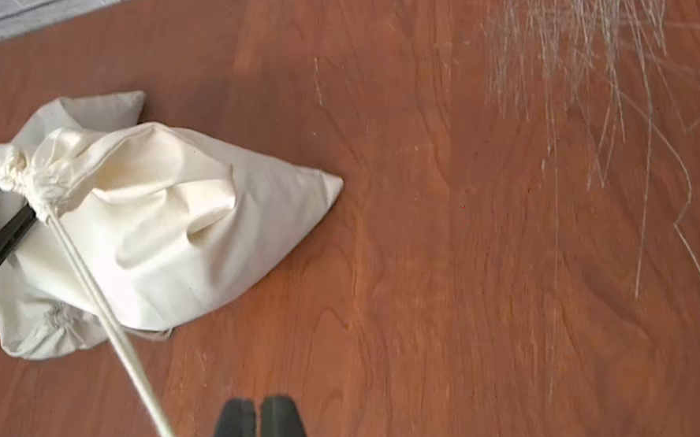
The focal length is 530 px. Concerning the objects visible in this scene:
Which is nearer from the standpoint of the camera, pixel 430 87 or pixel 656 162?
pixel 656 162

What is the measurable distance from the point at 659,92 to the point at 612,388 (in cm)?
17.2

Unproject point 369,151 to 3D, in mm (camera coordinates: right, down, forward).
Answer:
(12, -51, 422)

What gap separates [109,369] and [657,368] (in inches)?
14.81

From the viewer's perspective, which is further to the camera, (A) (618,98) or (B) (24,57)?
(B) (24,57)

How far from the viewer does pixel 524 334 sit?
0.340 metres

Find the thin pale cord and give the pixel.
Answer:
[133, 368]

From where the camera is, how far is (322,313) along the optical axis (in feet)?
1.270

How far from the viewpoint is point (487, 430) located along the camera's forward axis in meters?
0.329

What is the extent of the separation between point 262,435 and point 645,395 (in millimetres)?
276

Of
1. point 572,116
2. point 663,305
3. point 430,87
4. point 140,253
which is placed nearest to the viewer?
point 140,253

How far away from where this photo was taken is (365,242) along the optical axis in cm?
39.5

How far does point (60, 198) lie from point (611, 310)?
30.6 cm

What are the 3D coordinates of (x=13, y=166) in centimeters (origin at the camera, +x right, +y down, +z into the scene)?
(-18.1, -2.5, 25.9)

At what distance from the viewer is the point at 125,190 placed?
0.916 ft

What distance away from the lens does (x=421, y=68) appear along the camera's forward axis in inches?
17.05

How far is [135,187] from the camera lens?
0.920 feet

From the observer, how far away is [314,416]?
364mm
